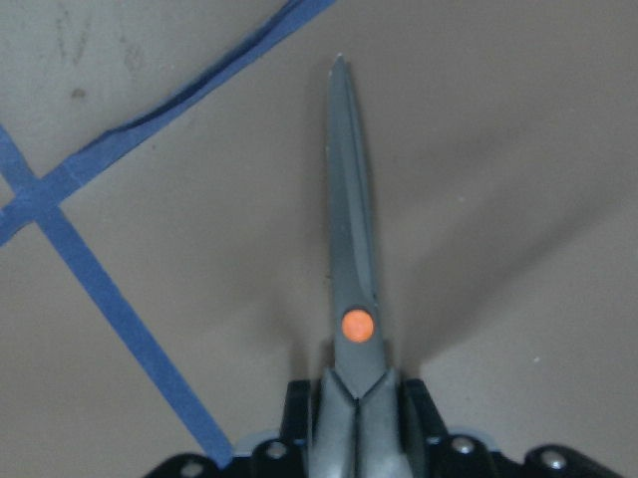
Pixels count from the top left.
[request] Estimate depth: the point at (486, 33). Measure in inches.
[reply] It's 5.4 in away.
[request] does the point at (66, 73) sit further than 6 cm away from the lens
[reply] Yep
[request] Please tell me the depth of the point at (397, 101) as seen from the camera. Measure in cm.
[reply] Its depth is about 14.1 cm.
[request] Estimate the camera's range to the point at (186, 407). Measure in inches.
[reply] About 6.3 in.
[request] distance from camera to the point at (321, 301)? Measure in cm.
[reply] The camera is 15.2 cm from the point at (321, 301).
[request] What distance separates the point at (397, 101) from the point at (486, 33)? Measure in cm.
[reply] 3.2 cm
